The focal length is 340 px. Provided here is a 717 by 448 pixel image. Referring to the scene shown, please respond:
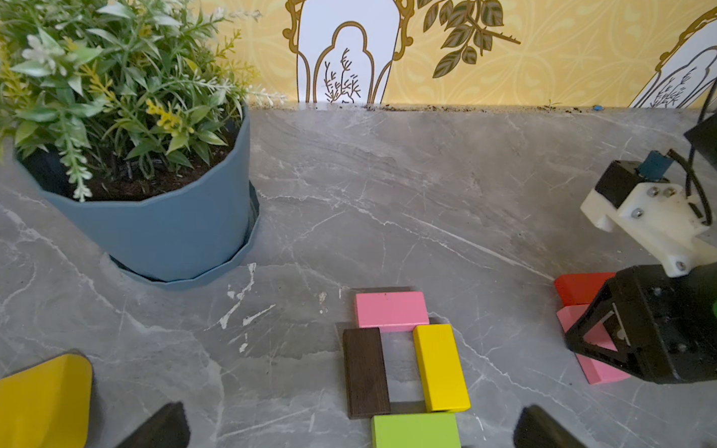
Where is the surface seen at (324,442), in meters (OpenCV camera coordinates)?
(-0.024, 0.144, 0.235)

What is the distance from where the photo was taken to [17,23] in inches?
6.01

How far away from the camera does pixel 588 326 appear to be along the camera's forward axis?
25.6 centimetres

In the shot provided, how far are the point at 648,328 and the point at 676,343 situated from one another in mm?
13

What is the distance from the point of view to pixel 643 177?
0.246m

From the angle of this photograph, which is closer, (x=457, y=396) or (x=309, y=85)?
(x=457, y=396)

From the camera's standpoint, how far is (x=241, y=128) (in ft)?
0.711

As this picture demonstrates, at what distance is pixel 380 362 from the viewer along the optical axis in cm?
25.8

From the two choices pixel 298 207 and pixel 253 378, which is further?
pixel 298 207

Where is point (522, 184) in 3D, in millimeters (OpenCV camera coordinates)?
(197, -45, 419)

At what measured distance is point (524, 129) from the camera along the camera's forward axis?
0.487 m

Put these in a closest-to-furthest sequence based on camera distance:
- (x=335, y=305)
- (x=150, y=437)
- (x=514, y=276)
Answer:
(x=150, y=437) → (x=335, y=305) → (x=514, y=276)

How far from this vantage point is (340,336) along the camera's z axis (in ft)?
0.918

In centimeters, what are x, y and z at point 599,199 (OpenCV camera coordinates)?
(18.4, -1.7, 26.7)

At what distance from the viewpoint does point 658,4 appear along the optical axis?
469mm

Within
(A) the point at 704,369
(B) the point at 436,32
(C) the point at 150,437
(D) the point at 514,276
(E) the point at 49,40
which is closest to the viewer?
(C) the point at 150,437

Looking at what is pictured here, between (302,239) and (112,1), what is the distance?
0.212 meters

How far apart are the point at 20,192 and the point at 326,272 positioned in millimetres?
304

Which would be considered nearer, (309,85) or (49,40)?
(49,40)

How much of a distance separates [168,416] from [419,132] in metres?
0.421

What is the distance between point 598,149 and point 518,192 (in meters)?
0.169

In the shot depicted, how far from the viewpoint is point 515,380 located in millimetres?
280

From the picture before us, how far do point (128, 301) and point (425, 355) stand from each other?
245 millimetres
